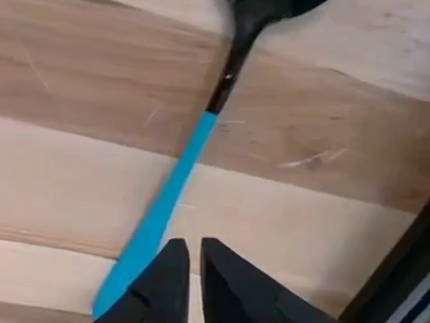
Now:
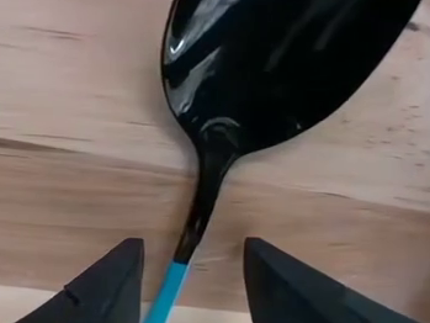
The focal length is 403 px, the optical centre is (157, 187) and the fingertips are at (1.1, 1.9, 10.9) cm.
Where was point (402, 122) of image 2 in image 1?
[397, 10]
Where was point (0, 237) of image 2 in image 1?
[63, 83]
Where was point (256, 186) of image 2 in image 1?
[276, 56]
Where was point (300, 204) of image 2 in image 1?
[308, 77]
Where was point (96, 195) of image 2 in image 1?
[149, 51]
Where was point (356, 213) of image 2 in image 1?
[350, 90]
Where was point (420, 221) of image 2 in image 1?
[400, 103]
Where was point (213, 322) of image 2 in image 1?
[230, 182]
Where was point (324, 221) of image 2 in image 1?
[325, 95]
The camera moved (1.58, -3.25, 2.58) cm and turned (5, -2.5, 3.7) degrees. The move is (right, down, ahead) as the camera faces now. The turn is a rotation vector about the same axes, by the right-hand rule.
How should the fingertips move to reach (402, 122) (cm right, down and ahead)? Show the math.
Match in image 1: (397, 10)
Lens distortion: small
Corrected for the turn = (397, 10) rotated by (-5, 2.5, -3.7) degrees = (401, 31)
Disparity in y = 31 - 122 = -91 px
Pixels from centre = 31 - 187 = -156 px
Depth = (focal length * move down - pixels from centre * move ahead) / disparity = (403 * (-3.25) - (-156) * 2.58) / (-91) = (-1309.75 - (-402.48)) / (-91) = -907.27 / (-91) = 10.0 cm
Right of the camera = (x - centre x) * depth / focal length = (402 - 157) * 10.0 / 403 = 6.1 cm
Down from the camera = (y - centre y) * depth / focal length = (122 - 187) * 10.0 / 403 = -1.6 cm
Offset = (right, down, depth) - fingertips = (6.1, -1.6, 10.0) - (1.1, 1.9, 10.9) = (5.0, -3.5, -0.9) cm
Between the fingers? no
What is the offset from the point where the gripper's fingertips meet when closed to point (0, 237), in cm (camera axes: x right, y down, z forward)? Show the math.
Match in image 1: (63, 83)
Lens distortion: small
Corrected for the turn = (63, 83) rotated by (-5, 2.5, -3.7) degrees = (78, 126)
Disparity in y = 126 - 237 = -111 px
Pixels from centre = 126 - 187 = -61 px
Depth = (focal length * move down - pixels from centre * move ahead) / disparity = (403 * (-3.25) - (-61) * 2.58) / (-111) = (-1309.75 - (-157.38)) / (-111) = -1152.37 / (-111) = 10.4 cm
Right of the camera = (x - centre x) * depth / focal length = (0 - 157) * 10.4 / 403 = -4.1 cm
Down from the camera = (y - centre y) * depth / focal length = (237 - 187) * 10.4 / 403 = 1.3 cm
Offset = (right, down, depth) - fingertips = (-4.1, 1.3, 10.4) - (1.1, 1.9, 10.9) = (-5.2, -0.6, -0.5) cm
Between the fingers? no
